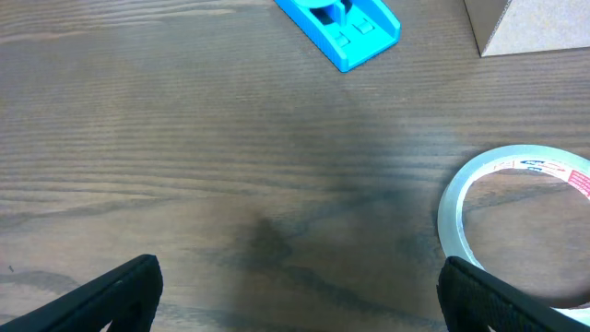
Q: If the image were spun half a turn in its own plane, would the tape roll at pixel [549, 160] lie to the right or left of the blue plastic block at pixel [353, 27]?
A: Left
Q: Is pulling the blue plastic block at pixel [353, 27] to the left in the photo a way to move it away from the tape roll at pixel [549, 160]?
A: Yes
